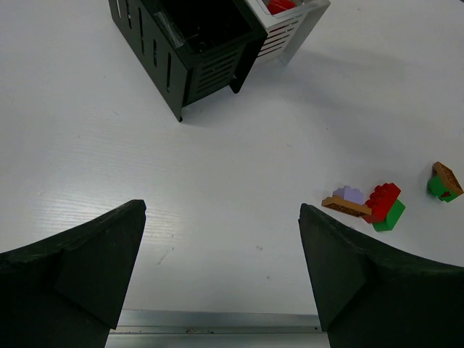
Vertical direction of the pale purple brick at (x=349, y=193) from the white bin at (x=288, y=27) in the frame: down
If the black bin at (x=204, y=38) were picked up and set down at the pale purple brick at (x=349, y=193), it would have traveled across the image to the right.
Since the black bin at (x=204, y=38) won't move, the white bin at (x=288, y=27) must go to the left in the image to meet it.
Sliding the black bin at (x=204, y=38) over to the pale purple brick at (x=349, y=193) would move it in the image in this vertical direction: down.
